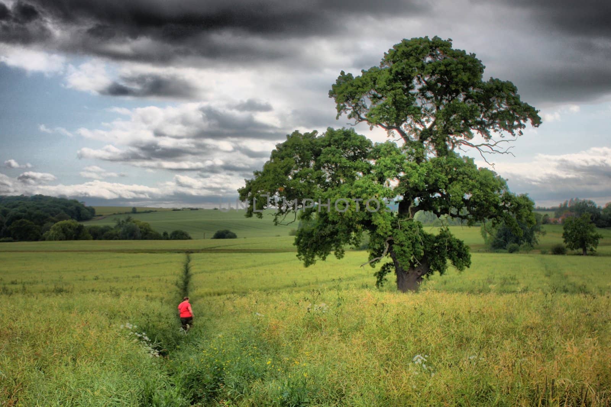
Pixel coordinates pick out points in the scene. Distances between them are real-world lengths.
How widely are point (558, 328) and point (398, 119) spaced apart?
13.6 m

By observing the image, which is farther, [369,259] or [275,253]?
[275,253]

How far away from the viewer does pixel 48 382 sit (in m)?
7.67

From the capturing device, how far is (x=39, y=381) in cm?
771

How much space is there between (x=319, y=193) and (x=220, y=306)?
24.6 ft

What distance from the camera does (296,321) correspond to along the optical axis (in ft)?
38.4

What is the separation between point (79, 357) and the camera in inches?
364

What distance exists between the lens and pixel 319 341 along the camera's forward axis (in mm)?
9742

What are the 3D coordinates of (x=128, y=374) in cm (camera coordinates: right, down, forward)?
(-374, 360, 821)

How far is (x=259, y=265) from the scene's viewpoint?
141ft

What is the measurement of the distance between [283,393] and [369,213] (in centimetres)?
1355

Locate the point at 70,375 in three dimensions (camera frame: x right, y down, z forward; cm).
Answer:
(-475, 348, 788)

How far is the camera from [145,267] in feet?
129

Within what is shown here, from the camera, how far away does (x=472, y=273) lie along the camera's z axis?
35.9 metres

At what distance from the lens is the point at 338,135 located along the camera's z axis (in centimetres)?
2083

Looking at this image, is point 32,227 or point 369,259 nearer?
point 369,259

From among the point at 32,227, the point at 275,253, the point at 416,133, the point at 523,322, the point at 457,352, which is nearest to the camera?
the point at 457,352

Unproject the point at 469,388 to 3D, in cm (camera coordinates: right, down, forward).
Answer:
(280, 316, 663)

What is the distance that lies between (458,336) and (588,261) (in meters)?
49.4

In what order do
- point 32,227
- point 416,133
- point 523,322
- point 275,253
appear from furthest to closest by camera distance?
point 32,227 > point 275,253 > point 416,133 > point 523,322

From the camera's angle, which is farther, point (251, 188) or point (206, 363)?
point (251, 188)

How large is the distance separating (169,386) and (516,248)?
250ft

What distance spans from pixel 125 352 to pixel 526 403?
874 centimetres
